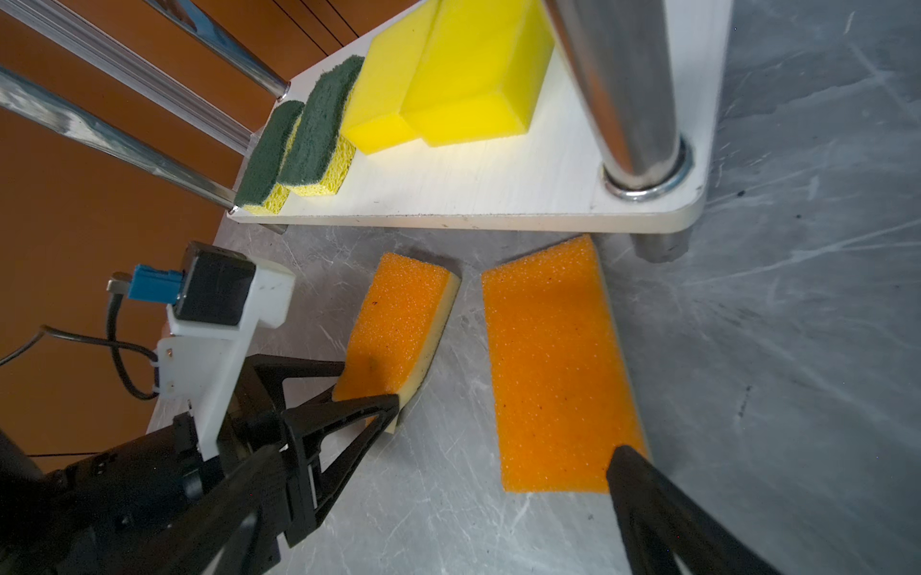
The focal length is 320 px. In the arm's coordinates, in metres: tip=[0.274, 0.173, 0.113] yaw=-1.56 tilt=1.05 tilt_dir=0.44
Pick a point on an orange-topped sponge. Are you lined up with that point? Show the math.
Orange-topped sponge: pixel (567, 416)
Spot straight below the gripper: (547, 452)
Gap right in the image ≈ 0.012 m
Gap up in the image ≈ 0.015 m
Image right, in the arm's axes = (cos(yaw), sin(yaw)) = (cos(-1.56), sin(-1.56)) = (0.011, -1.000)
Image up, in the arm's axes = (-sin(yaw), cos(yaw)) = (1.000, 0.011)
Move = gap right * image right + gap up * image up = 0.012 * (0.011, -1.000) + 0.015 * (1.000, 0.011) = (0.015, -0.012) m
Goal = tip + move = (0.274, 0.173) + (0.015, -0.012) = (0.289, 0.161) m
Length of the move = sqrt(0.015^2 + (-0.012)^2) = 0.019 m
Lined up (within 0.02 m)? 0.019 < 0.02, so yes
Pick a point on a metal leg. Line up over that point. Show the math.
Metal leg: pixel (660, 248)
Spot straight below the gripper: (547, 452)
Gap right in the image ≈ 0.067 m
Gap up in the image ≈ 0.084 m
Image right, in the arm's axes = (cos(yaw), sin(yaw)) = (cos(-1.56), sin(-1.56)) = (0.011, -1.000)
Image up, in the arm's axes = (-sin(yaw), cos(yaw)) = (1.000, 0.011)
Move = gap right * image right + gap up * image up = 0.067 * (0.011, -1.000) + 0.084 * (1.000, 0.011) = (0.085, -0.066) m
Goal = tip + move = (0.274, 0.173) + (0.085, -0.066) = (0.359, 0.107) m
Length of the move = sqrt(0.085^2 + (-0.066)^2) = 0.108 m
Lined up to begin with (within 0.02 m)? 0.108 >= 0.02, so no
